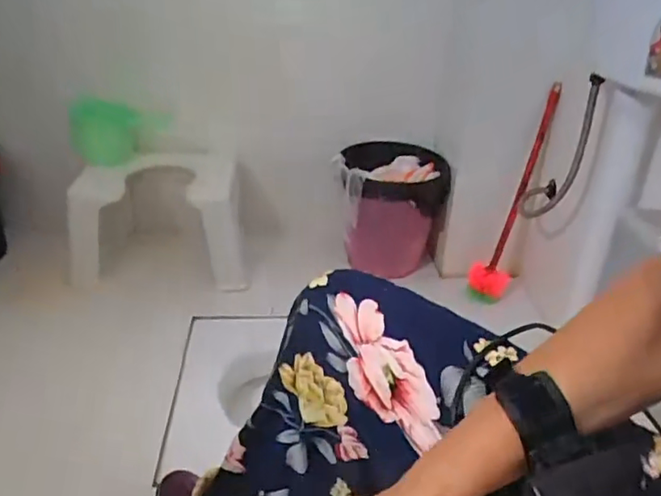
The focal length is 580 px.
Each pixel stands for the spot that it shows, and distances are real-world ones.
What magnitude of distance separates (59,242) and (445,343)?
42.55 inches

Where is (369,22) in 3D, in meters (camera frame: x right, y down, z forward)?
(0.046, -0.267, 0.690)

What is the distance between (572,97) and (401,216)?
1.518 feet

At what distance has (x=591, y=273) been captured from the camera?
4.347 ft

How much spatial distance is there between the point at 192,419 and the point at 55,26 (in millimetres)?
876

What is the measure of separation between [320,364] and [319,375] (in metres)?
0.011

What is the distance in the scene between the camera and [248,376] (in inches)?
51.43

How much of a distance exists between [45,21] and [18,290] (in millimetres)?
570

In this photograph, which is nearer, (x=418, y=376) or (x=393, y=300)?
(x=418, y=376)

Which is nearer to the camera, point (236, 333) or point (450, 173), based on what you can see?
point (236, 333)

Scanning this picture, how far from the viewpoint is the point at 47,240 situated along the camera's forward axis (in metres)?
1.283

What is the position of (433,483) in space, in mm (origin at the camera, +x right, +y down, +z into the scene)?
(62, 141, 350)

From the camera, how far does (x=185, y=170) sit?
1455mm

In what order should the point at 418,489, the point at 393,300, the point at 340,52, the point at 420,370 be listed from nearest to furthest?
the point at 418,489 → the point at 420,370 → the point at 393,300 → the point at 340,52

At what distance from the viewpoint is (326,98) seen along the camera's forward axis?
3.335 feet

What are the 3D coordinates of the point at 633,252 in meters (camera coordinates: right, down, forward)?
(0.466, 0.007, 0.900)

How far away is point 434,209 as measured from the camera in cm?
144.3

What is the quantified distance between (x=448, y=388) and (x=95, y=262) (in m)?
1.094

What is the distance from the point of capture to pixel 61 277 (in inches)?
52.17

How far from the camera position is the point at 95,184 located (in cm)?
126.0

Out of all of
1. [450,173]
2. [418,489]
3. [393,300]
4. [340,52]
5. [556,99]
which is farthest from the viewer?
[450,173]

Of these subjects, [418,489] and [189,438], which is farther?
[189,438]

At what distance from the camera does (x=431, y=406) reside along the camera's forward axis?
0.458 meters
